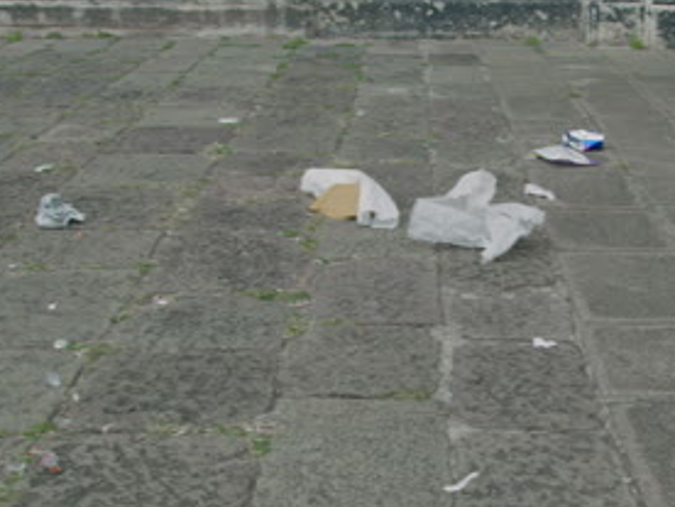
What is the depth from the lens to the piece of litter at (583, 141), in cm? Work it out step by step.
Edges: (562, 136), (604, 144)
Physical size across the view ≈ 23.5 cm
Size in the image = √((604 − 562)² + (144 − 136)²) = 43 px
Focal length ≈ 1130 px
Distance = focal length × physical size / size in the image = 1130 × 23.5 / 43 = 617.6 cm
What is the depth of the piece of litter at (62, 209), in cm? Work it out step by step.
Edges: (34, 216), (86, 216)
Physical size across the view ≈ 22.0 cm
Size in the image = 86 − 34 = 52 px
Distance = focal length × physical size / size in the image = 1130 × 22.0 / 52 = 478.1 cm
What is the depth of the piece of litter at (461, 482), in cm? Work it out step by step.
Edges: (444, 491), (480, 471)
Physical size across the view ≈ 10.4 cm
Size in the image = √((480 − 444)² + (491 − 471)²) = 41 px
Distance = focal length × physical size / size in the image = 1130 × 10.4 / 41 = 286.6 cm
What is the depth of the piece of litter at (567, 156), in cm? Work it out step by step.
Edges: (532, 153), (593, 159)
Physical size across the view ≈ 32.2 cm
Size in the image = √((593 − 532)² + (159 − 153)²) = 61 px
Distance = focal length × physical size / size in the image = 1130 × 32.2 / 61 = 596.5 cm
